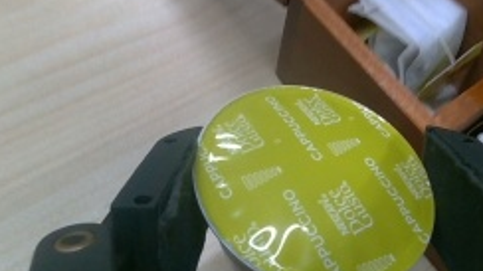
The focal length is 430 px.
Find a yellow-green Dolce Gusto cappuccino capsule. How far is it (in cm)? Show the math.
Location: (311, 184)
Opposite edges: (196, 190), (430, 190)
Span in pixels = 430 − 196 = 234 px
Physical span ≈ 4.9 cm
Depth = focal length × physical span / span in pixels = 430 × 4.9 / 234 = 9.0 cm
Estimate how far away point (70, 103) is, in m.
0.173
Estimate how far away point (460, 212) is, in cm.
8.3
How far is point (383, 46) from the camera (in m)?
0.157
